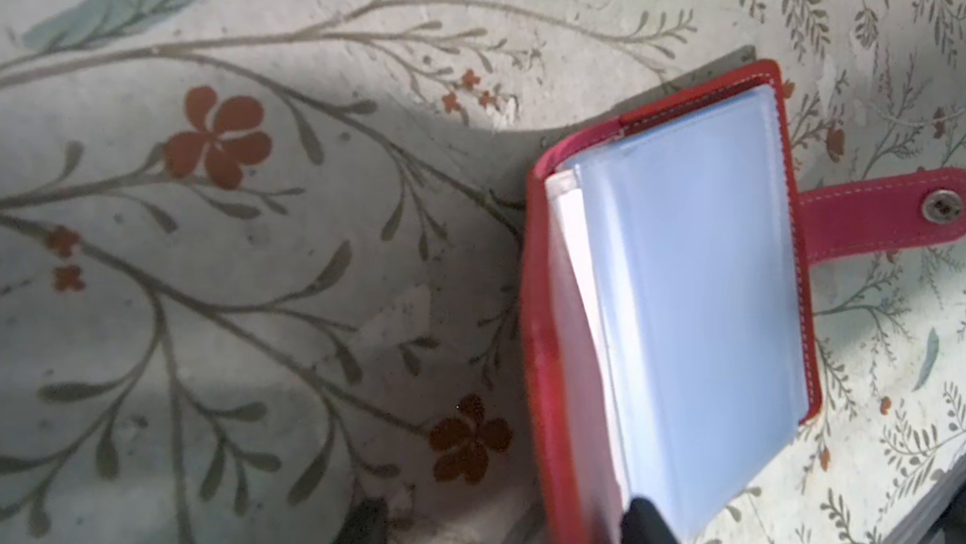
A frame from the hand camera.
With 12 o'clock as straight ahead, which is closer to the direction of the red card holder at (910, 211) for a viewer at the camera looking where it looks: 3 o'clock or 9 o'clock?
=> 3 o'clock
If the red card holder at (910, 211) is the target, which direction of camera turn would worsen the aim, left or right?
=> left
